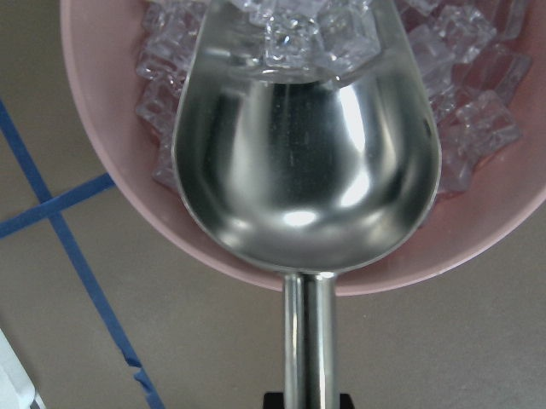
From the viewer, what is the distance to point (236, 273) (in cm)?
16.2

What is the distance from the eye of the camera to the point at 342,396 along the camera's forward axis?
0.438 ft

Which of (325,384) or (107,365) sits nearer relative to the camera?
(325,384)

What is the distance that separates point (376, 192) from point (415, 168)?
1.8 centimetres

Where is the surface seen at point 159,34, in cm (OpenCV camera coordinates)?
(-5.4, -7.9, 18.5)

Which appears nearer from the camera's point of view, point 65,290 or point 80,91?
point 80,91

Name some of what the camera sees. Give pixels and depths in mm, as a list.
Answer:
- steel scoop (307, 162): 153 mm

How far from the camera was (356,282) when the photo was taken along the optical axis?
0.525 feet

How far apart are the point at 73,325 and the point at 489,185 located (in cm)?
27.7

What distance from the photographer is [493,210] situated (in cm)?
16.2

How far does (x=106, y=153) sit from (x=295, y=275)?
9.2cm

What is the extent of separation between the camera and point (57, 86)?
0.821 feet

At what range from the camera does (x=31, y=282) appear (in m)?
0.276

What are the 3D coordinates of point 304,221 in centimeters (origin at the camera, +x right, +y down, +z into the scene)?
(1.1, 0.7, 14.6)

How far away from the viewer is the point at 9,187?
0.265m

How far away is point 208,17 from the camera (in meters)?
0.168

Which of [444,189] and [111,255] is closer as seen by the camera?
[444,189]

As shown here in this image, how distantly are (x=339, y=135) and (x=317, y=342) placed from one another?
0.078 meters
